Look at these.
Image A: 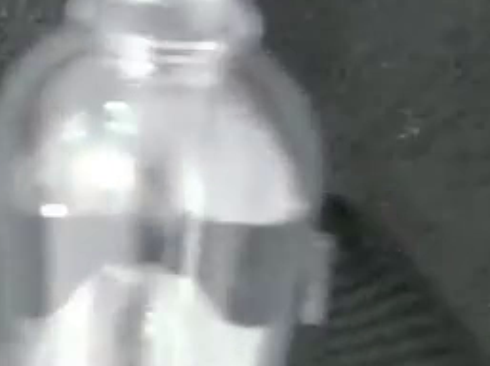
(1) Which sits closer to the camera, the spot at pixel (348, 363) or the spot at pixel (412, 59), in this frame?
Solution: the spot at pixel (348, 363)
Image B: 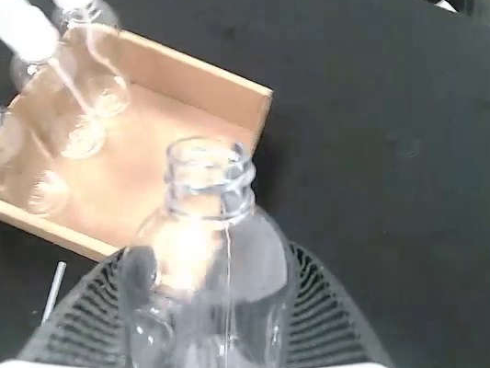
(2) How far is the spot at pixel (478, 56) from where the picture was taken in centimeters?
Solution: approximately 38.4 centimetres
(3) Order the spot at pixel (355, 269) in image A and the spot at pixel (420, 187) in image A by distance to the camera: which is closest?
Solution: the spot at pixel (355, 269) in image A
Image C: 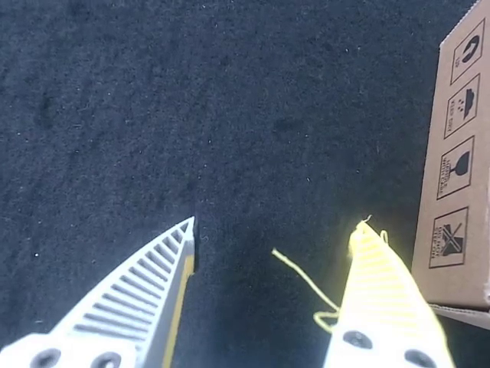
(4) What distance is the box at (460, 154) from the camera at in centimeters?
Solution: approximately 15.4 centimetres
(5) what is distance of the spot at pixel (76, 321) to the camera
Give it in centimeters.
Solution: approximately 8.3 centimetres
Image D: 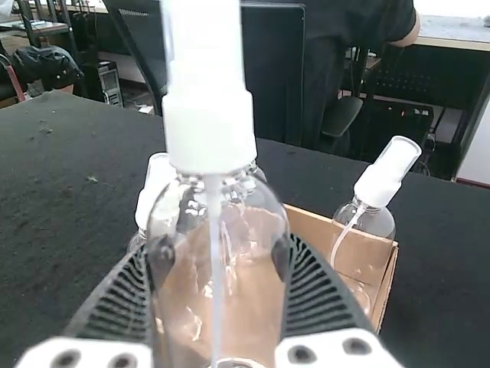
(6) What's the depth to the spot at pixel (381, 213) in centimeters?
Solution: approximately 22.3 centimetres
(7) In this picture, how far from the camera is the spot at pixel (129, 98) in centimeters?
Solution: approximately 210.1 centimetres
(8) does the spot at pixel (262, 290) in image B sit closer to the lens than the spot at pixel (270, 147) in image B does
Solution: yes
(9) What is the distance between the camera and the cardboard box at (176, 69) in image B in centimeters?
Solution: approximately 30.4 centimetres
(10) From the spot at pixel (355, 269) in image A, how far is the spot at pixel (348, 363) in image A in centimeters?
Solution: approximately 1.7 centimetres
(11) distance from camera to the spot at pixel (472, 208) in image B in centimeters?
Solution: approximately 33.4 centimetres
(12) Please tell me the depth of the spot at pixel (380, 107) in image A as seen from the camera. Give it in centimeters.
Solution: approximately 13.9 centimetres
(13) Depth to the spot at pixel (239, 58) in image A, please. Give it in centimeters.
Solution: approximately 12.3 centimetres
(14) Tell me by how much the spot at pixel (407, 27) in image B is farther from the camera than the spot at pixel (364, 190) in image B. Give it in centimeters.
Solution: approximately 5.8 centimetres
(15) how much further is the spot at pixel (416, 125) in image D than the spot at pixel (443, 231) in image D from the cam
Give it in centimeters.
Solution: approximately 100.2 centimetres
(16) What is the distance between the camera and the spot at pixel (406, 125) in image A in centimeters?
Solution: approximately 14.1 centimetres
